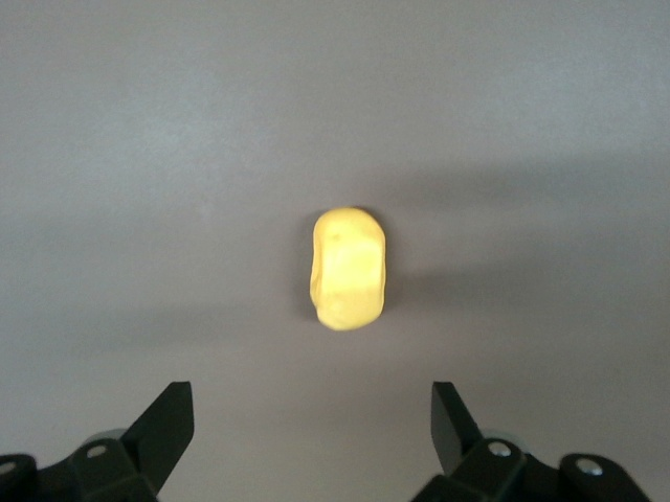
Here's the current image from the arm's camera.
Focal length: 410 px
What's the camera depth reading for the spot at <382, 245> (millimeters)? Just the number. 290
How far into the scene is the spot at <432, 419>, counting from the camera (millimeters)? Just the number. 149
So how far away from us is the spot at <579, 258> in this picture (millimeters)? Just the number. 325
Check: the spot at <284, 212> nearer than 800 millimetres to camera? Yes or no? Yes.
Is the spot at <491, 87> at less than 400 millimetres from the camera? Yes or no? Yes.
